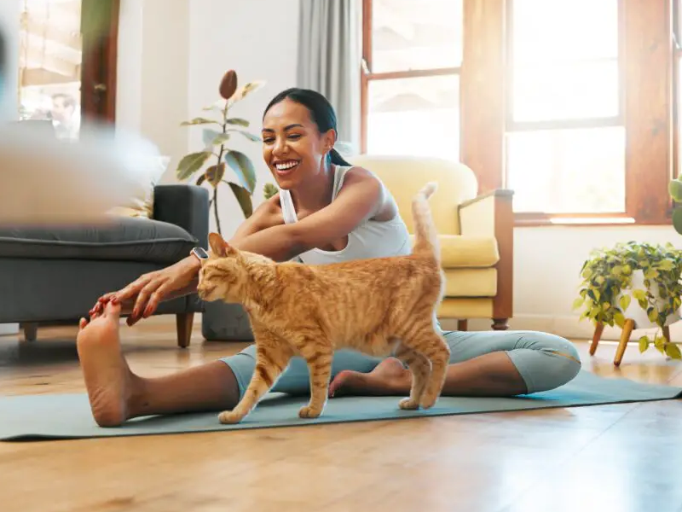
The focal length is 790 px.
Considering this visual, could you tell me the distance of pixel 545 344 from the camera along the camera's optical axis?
1820 mm

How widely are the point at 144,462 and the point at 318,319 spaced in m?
0.42

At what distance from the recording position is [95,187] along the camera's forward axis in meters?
0.20

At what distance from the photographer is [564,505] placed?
3.07 ft

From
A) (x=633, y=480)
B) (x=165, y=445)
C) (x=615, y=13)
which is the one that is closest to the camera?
(x=633, y=480)

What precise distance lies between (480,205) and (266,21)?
2.25m

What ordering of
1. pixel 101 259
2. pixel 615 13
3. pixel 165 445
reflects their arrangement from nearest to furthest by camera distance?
pixel 165 445
pixel 101 259
pixel 615 13

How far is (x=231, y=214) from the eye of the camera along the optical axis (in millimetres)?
5230

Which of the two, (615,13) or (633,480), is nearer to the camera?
(633,480)

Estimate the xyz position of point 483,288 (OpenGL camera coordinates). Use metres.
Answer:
(0.66, -0.15, -3.63)

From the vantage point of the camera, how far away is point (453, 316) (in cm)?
370

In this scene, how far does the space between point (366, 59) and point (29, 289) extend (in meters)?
3.12

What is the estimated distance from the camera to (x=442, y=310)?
370 cm

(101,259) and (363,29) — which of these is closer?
(101,259)

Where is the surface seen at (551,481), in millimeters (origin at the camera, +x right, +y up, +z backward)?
(283, -303, -1066)

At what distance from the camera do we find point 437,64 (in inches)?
194

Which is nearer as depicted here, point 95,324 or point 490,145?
point 95,324

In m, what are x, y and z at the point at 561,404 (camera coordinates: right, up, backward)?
(0.49, -0.33, -1.78)

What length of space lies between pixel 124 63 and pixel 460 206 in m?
2.41

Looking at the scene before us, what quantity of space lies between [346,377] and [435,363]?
1.00 ft

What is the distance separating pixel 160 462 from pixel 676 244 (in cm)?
369

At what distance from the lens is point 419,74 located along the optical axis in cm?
498

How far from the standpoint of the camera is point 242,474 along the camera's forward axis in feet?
3.55
